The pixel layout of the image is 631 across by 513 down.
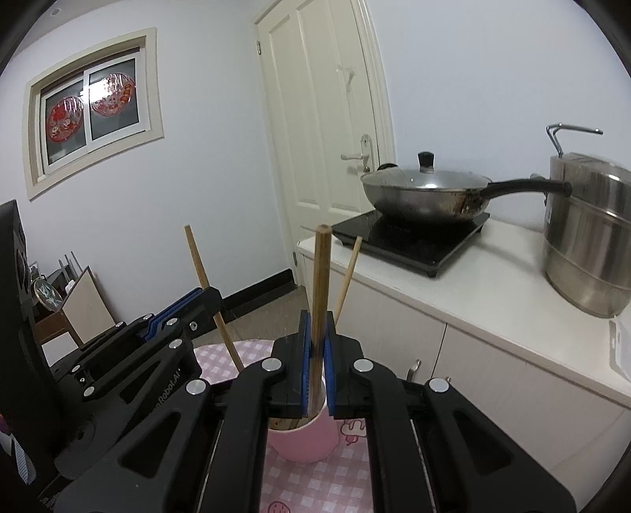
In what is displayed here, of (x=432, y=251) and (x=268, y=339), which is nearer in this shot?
(x=432, y=251)

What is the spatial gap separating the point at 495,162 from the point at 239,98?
4.900ft

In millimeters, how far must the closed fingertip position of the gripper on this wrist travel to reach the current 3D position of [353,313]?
395

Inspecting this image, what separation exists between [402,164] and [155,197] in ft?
4.398

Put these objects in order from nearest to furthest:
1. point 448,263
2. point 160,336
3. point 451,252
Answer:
point 160,336
point 451,252
point 448,263

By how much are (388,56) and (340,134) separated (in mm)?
431

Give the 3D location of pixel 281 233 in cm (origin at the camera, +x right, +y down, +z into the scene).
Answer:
(-23.6, -17.5, 178.9)

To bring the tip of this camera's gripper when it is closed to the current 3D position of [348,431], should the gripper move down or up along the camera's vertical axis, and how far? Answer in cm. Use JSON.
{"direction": "down", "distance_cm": 17.3}

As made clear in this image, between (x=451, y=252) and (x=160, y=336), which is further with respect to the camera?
(x=451, y=252)

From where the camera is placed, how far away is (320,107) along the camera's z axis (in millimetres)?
1015

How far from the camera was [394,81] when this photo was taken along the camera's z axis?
663 millimetres

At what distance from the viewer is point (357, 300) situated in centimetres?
47.7

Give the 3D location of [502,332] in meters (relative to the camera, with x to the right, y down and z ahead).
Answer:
(0.253, 0.100, 0.243)

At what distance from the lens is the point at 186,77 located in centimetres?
105.8

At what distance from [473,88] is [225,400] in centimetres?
82.8

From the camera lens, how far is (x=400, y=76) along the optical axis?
0.632m

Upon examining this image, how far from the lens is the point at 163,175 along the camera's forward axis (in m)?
1.202

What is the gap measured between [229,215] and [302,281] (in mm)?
727

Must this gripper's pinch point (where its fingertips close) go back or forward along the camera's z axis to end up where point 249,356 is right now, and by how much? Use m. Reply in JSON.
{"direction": "forward", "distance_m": 0.249}

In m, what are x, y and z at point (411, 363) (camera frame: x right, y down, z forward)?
(0.185, 0.201, 0.405)

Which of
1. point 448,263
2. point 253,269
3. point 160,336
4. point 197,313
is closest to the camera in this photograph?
point 160,336

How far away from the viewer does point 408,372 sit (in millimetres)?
401

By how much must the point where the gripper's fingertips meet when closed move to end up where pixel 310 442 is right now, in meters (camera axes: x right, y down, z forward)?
(-0.004, 0.132, 0.047)

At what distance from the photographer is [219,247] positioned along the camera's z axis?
5.081 ft

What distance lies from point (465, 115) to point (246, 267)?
1586mm

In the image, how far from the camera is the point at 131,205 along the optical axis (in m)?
1.134
